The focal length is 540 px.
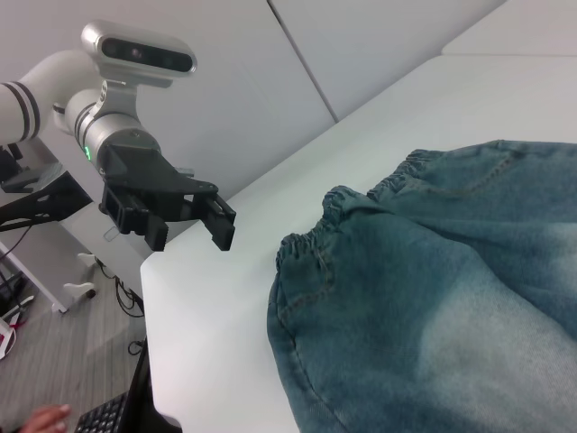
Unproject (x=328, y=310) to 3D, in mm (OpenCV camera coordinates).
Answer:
(30, 81, 476)

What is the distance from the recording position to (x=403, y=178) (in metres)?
0.575

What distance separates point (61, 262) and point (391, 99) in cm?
284.1

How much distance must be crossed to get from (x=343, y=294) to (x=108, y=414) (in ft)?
1.973

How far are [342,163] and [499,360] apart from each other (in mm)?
473

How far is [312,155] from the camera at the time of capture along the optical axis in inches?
33.36

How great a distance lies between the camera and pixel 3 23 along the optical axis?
2.310ft

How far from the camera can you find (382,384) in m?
0.365

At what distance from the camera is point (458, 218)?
48.0 cm

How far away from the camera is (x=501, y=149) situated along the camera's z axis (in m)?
0.518

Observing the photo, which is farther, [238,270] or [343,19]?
[343,19]

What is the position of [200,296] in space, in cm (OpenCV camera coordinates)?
(-11.3, 9.5, 66.1)

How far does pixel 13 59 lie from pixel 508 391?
708 mm

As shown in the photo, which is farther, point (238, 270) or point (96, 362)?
point (96, 362)

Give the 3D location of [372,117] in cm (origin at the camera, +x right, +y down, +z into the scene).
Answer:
(12.0, -15.3, 83.6)

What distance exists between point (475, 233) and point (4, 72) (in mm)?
629

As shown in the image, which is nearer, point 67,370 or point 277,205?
point 277,205

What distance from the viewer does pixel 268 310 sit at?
1.677 ft

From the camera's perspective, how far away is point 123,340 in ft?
8.081

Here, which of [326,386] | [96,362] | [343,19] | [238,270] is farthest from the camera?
[96,362]

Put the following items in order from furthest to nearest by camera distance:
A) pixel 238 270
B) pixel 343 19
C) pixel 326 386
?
pixel 343 19
pixel 238 270
pixel 326 386

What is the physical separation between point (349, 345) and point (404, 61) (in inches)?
23.95

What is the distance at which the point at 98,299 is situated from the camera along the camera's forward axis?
9.898ft
